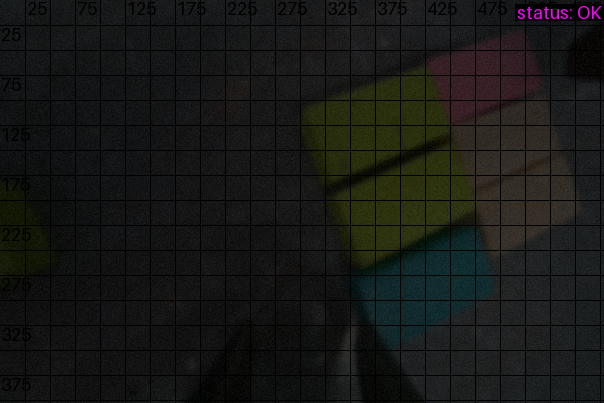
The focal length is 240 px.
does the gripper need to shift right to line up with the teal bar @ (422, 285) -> yes
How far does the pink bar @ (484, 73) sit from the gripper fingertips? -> 13.8 cm
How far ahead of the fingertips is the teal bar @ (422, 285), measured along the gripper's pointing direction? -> 1.0 cm
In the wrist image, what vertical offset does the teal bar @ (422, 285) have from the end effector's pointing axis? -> 1.6 cm up
